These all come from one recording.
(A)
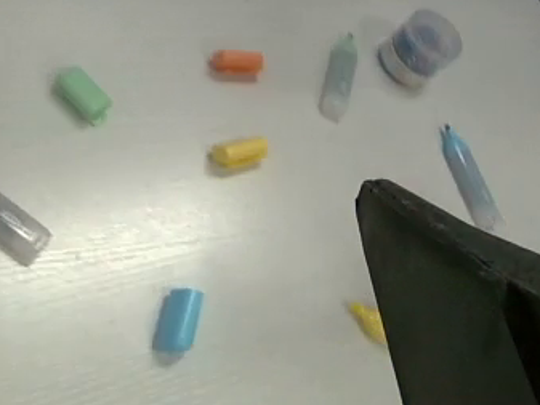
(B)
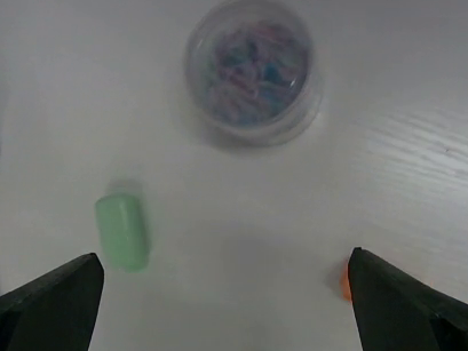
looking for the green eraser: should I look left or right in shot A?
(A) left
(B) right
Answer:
(A) left
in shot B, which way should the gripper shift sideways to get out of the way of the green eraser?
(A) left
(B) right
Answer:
(B) right
